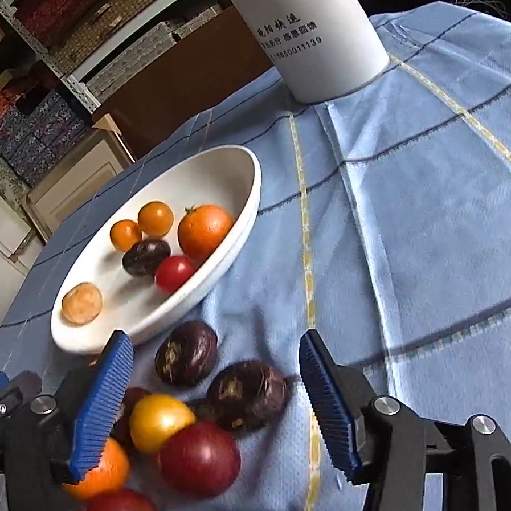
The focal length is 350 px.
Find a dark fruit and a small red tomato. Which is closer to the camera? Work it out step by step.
Dark fruit: pixel (187, 354), depth ≈ 20.5 cm
Small red tomato: pixel (175, 269), depth ≈ 25.6 cm
Depths: 20.5 < 25.6
Answer: dark fruit
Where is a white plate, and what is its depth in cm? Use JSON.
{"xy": [225, 177], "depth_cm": 35.7}
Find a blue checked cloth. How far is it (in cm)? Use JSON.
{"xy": [488, 192], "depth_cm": 15.9}
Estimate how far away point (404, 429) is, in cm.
6.3
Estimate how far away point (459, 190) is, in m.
0.176
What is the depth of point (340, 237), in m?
0.220
